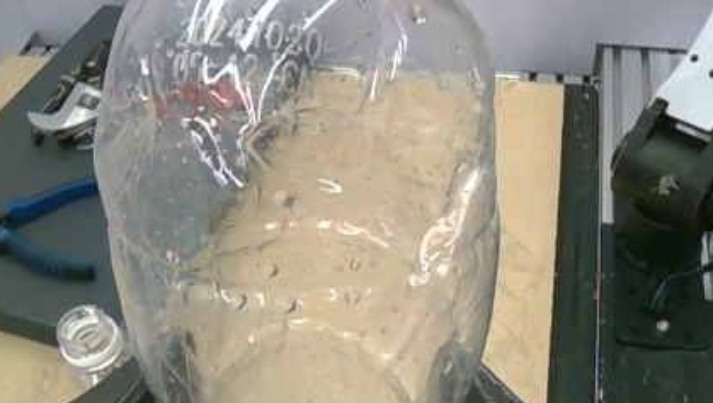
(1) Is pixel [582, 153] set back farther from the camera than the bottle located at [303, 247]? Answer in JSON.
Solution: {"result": true}
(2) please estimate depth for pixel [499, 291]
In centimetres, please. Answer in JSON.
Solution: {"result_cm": 63.0}
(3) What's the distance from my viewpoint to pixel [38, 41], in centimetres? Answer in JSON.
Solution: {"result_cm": 101.0}
